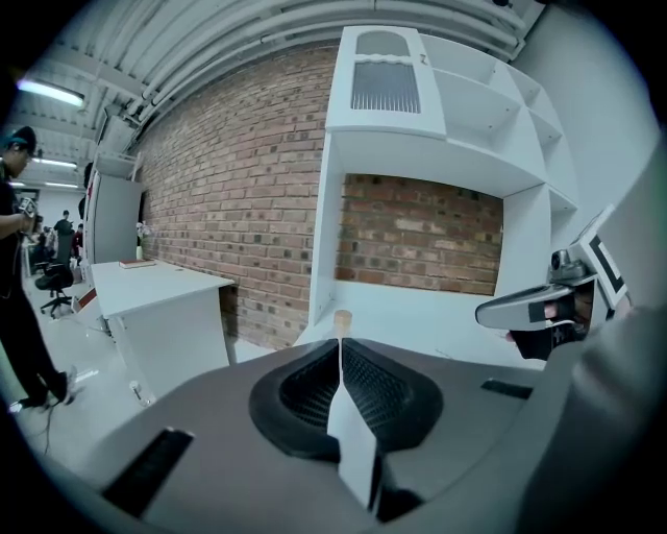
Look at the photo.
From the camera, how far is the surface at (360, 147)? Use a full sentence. In camera coordinates, the surface at (360, 147) has a depth of 39.0cm.
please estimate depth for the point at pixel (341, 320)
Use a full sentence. The point at pixel (341, 320) sits 25.1cm from the camera.
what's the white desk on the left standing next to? a brick wall
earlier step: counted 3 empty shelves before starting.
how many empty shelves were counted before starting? 3 shelves
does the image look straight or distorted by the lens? it's a fisheye view, with curved lines and dark corners.
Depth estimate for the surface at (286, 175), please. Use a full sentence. The estimated depth of the surface at (286, 175) from the camera is 67.1cm.
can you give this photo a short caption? a gripper's view of a white shelving unit and desk against a brick wall.
